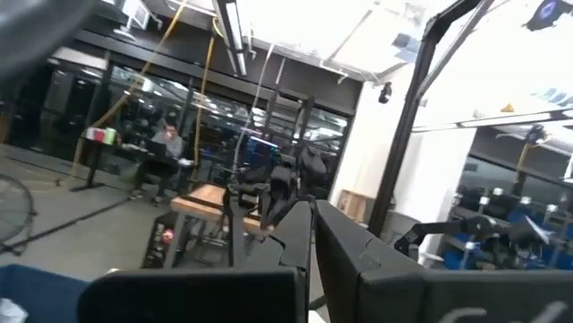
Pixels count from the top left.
**Question:** How far away does pixel (337, 103) sit from the point where this was shot?
[A] 5.04 m [B] 7.46 m [C] 3.40 m [D] 2.30 m
**Answer:** A

**Question:** Give me the direct distance from pixel (337, 103) to pixel (513, 195).
[A] 1.76 m [B] 0.54 m [C] 0.97 m [D] 3.17 m
**Answer:** D

**Question:** How far do you reckon pixel (457, 113) is from pixel (186, 121)?
[A] 3.96 m [B] 1.23 m [C] 2.21 m [D] 0.69 m
**Answer:** A

**Question:** please estimate depth for pixel (532, 174)
[A] 0.58 m [B] 4.60 m [C] 2.30 m [D] 1.15 m
**Answer:** B

**Question:** Report the depth value at pixel (457, 113).
[A] 3.77 m [B] 7.93 m [C] 1.79 m
**Answer:** A

**Question:** What's the distance to pixel (186, 121) from the camera position?
[A] 4.65 m [B] 2.66 m
**Answer:** A

